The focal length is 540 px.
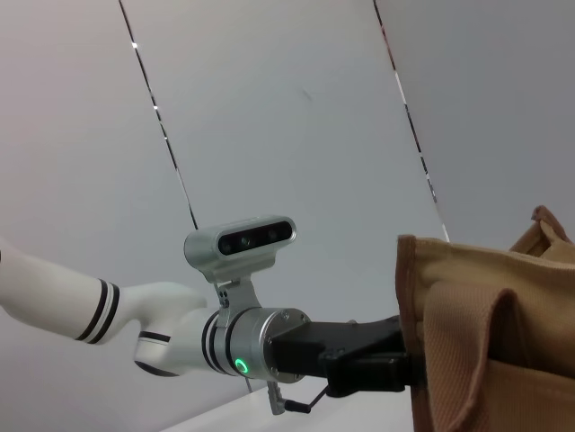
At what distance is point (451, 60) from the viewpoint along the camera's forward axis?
33.69 inches

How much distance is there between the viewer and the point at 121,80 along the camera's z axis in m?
0.878

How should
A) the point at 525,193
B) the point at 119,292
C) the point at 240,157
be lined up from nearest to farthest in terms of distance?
1. the point at 119,292
2. the point at 525,193
3. the point at 240,157

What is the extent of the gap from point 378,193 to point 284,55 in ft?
0.995

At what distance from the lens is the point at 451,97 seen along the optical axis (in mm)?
890

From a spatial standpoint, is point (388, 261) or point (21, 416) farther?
point (388, 261)

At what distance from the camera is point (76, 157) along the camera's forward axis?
0.851 meters

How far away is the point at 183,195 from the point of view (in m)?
0.901

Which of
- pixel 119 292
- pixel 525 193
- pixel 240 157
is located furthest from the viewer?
pixel 240 157

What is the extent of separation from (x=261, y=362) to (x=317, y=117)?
0.609m

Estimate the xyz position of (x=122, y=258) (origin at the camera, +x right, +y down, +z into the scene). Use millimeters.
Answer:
(-271, 66, 865)

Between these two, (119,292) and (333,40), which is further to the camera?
(333,40)

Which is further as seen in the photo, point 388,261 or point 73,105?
point 388,261

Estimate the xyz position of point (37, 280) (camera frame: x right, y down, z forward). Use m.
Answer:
(-0.262, 0.064, 0.561)

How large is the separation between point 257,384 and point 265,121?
0.451 m

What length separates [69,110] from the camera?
85.1cm

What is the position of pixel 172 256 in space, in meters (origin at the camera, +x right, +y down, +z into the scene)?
(-0.198, 0.065, 0.889)

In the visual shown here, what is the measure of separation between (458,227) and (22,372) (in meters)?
0.758

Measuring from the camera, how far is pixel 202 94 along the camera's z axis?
92.1cm

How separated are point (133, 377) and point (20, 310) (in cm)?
33.6

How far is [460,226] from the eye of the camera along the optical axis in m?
0.997

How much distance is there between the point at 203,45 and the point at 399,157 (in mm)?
408

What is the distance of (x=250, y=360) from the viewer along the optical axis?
47.3 centimetres
